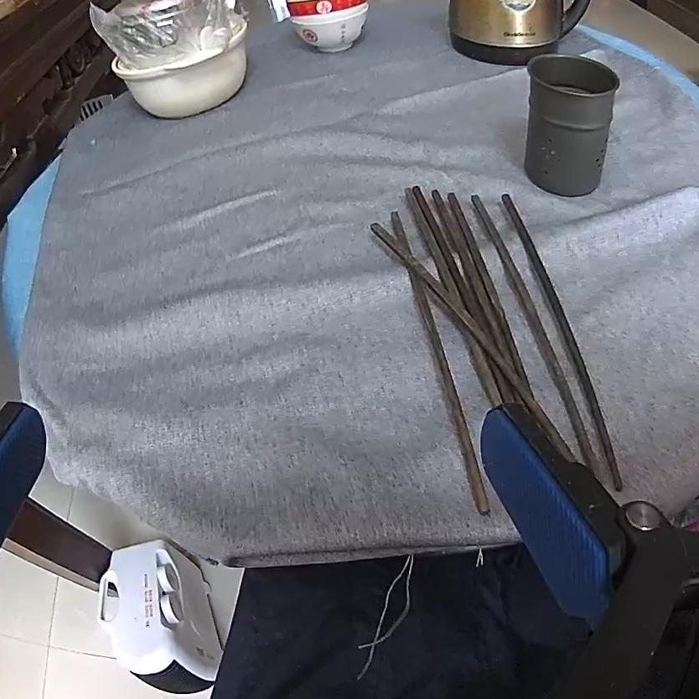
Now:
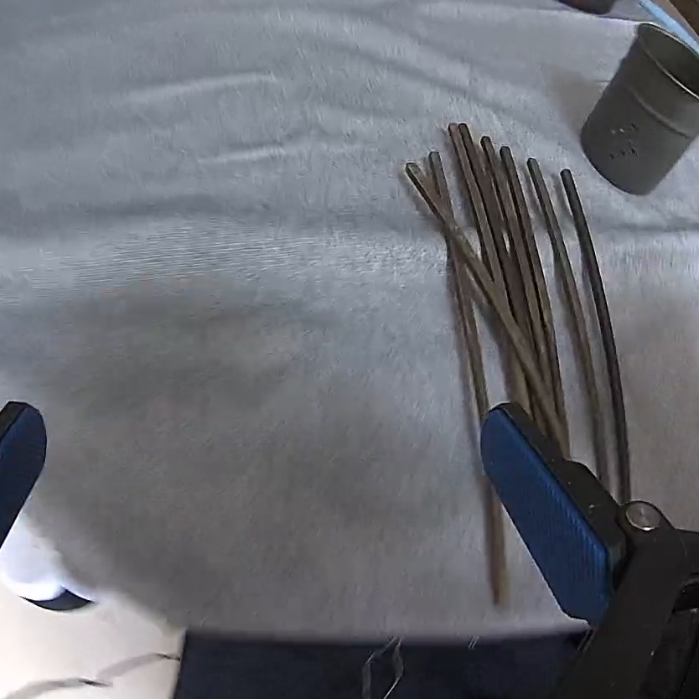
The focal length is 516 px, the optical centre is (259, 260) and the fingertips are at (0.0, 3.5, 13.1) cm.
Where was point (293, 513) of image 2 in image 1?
[307, 461]
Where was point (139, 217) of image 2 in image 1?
[188, 300]
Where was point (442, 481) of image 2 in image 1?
[422, 430]
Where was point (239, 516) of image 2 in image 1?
[268, 471]
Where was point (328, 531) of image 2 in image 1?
[334, 471]
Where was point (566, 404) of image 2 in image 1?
[524, 363]
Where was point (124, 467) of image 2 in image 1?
[187, 452]
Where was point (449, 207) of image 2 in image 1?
[407, 246]
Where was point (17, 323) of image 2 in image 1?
[108, 379]
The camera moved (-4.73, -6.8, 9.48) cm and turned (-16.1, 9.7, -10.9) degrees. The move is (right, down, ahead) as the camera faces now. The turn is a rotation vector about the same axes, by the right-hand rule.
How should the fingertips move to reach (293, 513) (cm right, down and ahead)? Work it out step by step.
Match in image 1: (307, 461)
Lens distortion: large, but it has little effect on this depth
Corrected for the turn = (307, 461) rotated by (16.1, -9.7, 10.9) degrees = (196, 305)
Parallax in y = 305 - 513 = -208 px
Pixels from centre = 305 - 260 = 45 px
Depth = (focal length * move down - pixels from centre * move ahead) / parallax = (516 * (-6.8) - 45 * 9.48) / (-208) = (-3508.8 - 426.6) / (-208) = -3935.4 / (-208) = 18.9 cm
Right of the camera: about 1.4 cm
Down from the camera: about 10.1 cm
Offset = (right, down, depth) - fingertips = (1.4, 10.1, 18.9) - (0.0, 3.5, 13.1) = (1.4, 6.6, 5.8) cm
Between the fingers? no
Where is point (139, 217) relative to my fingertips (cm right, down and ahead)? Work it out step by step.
Match in image 1: (188, 300)
Lens distortion: small
Corrected for the turn = (188, 300) rotated by (16.1, -9.7, 10.9) degrees = (101, 129)
Parallax in y = 129 - 217 = -88 px
Pixels from centre = 129 - 260 = -131 px
Depth = (focal length * move down - pixels from centre * move ahead) / parallax = (516 * (-6.8) - (-131) * 9.48) / (-88) = (-3508.8 - (-1241.88)) / (-88) = -2266.92 / (-88) = 25.8 cm
Right of the camera = (x - centre x) * depth / focal length = (139 - 259) * 25.8 / 516 = -6.0 cm
Down from the camera = (y - centre y) * depth / focal length = (217 - 260) * 25.8 / 516 = -2.2 cm
Offset = (right, down, depth) - fingertips = (-6.0, -2.2, 25.8) - (0.0, 3.5, 13.1) = (-6.0, -5.7, 12.7) cm
Between the fingers? no
